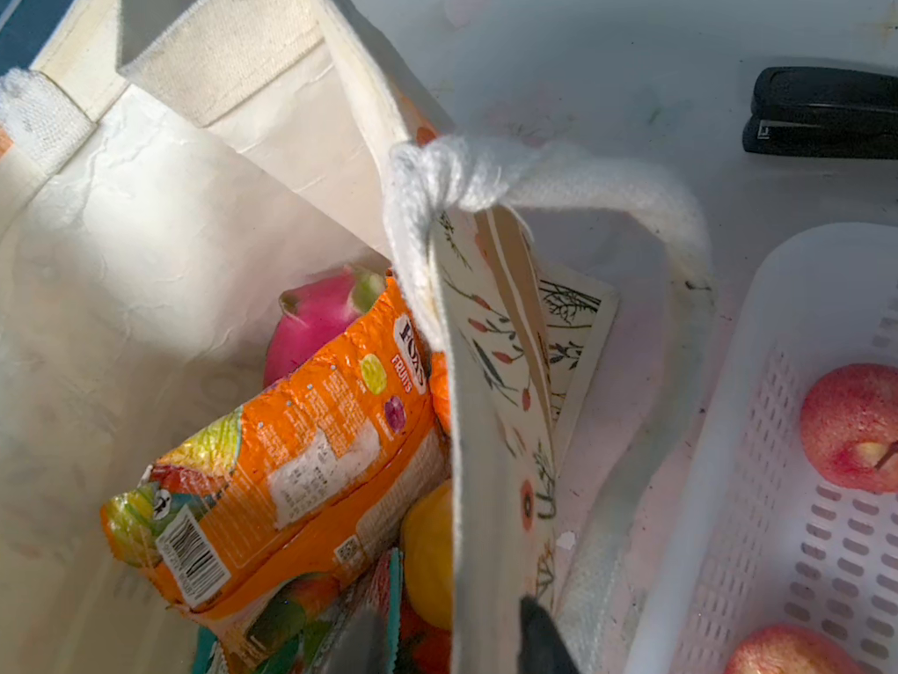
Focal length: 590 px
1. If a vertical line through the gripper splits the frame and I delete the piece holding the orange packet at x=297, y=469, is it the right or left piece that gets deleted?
Left.
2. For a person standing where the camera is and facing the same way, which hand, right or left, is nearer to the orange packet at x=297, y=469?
Left.
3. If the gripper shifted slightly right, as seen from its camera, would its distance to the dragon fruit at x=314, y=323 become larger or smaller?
Larger.
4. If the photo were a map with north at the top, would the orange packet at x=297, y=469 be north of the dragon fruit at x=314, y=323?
No.
